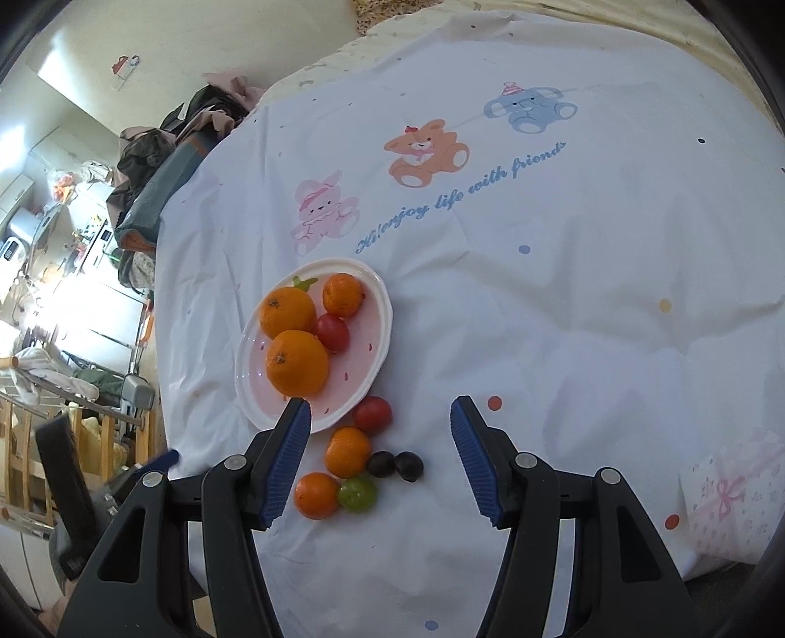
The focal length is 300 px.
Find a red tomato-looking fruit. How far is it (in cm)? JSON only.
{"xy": [372, 415], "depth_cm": 23.4}
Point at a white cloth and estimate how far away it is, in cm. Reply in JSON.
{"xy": [606, 291], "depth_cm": 18.4}
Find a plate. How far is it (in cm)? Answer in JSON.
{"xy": [355, 368], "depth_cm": 28.2}
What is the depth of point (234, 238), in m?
0.475
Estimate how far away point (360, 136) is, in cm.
42.5
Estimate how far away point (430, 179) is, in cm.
31.9
